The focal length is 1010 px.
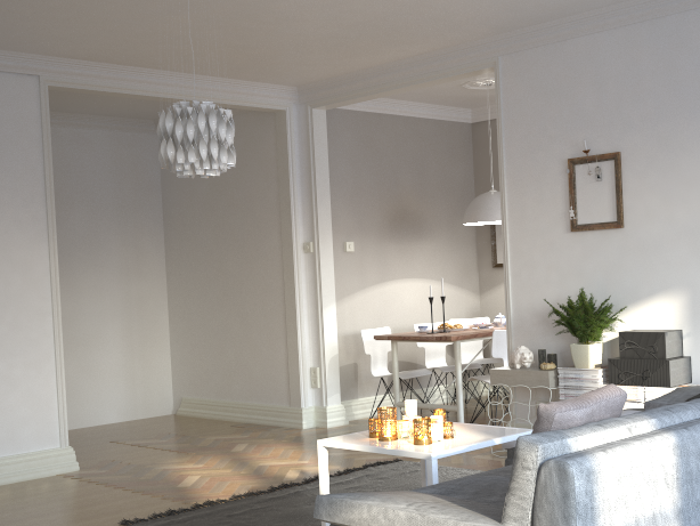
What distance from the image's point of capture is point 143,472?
22.2 feet

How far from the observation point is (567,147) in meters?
6.44

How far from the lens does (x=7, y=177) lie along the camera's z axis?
6.85 m

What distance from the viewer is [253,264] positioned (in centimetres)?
880

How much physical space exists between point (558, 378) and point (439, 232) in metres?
3.43

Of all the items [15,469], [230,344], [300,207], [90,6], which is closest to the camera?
[90,6]

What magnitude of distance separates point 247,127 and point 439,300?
2.38 m

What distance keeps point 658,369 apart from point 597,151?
1.45 m

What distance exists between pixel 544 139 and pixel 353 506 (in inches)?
152

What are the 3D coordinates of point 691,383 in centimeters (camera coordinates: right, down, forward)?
(200, 71, 575)

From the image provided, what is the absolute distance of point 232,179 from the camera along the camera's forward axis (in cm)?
900

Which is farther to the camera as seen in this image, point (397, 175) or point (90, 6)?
point (397, 175)

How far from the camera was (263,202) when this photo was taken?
341 inches

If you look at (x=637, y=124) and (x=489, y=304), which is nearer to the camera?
(x=637, y=124)

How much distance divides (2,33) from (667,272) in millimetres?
4241

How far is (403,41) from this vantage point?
6847 millimetres

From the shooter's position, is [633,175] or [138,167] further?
[138,167]

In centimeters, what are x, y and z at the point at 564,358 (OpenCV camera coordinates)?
(140, 62, 649)

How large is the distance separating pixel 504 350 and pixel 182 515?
9.45ft

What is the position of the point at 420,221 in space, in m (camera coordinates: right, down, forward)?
(0.65, -0.38, 9.35)

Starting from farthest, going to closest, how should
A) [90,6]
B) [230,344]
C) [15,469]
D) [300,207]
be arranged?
[230,344], [300,207], [15,469], [90,6]

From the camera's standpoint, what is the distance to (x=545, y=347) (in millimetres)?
6609

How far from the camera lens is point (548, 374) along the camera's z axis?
621cm
